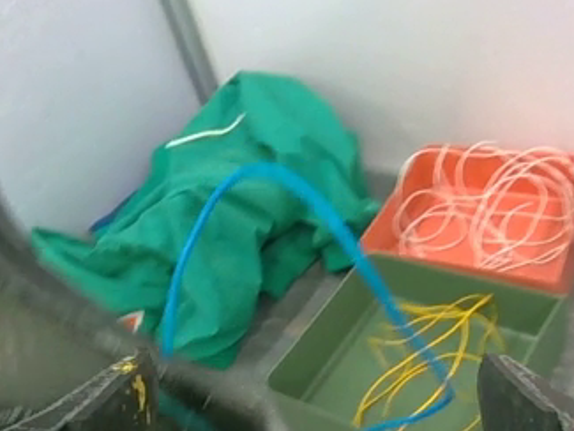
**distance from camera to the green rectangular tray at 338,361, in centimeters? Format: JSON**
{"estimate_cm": 64.4}

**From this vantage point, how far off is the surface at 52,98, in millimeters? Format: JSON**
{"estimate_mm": 825}

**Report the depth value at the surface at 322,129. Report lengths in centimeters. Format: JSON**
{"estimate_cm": 74.5}

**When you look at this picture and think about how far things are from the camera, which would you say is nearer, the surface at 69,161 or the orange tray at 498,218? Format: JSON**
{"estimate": "orange tray at 498,218"}

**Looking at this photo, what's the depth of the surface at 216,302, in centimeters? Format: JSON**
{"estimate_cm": 63.8}

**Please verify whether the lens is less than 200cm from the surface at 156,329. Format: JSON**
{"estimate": true}

